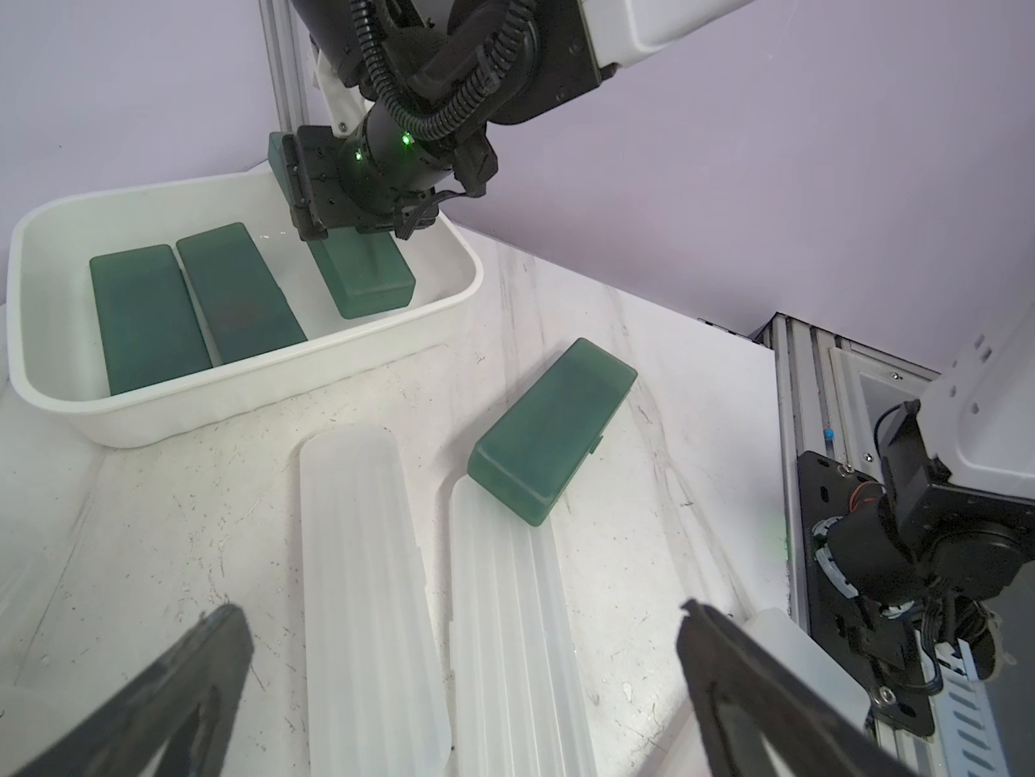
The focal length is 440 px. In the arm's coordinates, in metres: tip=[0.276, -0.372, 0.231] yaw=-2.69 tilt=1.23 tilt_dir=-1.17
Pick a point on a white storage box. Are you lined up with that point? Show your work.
White storage box: pixel (197, 410)
Where the gripper would land if lowered straight down: (428, 747)
Gap right in the picture ≈ -0.187 m
Gap up in the picture ≈ 0.184 m
Picture right, in the arm's axes = (cos(yaw), sin(yaw)) = (cos(-2.69), sin(-2.69)) = (-0.900, -0.436)
Picture up, in the arm's axes = (-sin(yaw), cos(yaw)) = (0.436, -0.900)
Move = gap right × picture right + gap up × picture up = -0.187 × (-0.900, -0.436) + 0.184 × (0.436, -0.900) = (0.249, -0.084) m
Goal = tip + move = (0.276, -0.372) + (0.249, -0.084) = (0.525, -0.456) m
Length of the move = √(0.249² + (-0.084)²) = 0.263 m
Lined up (within 0.02 m)? 0.263 ≥ 0.02, so no
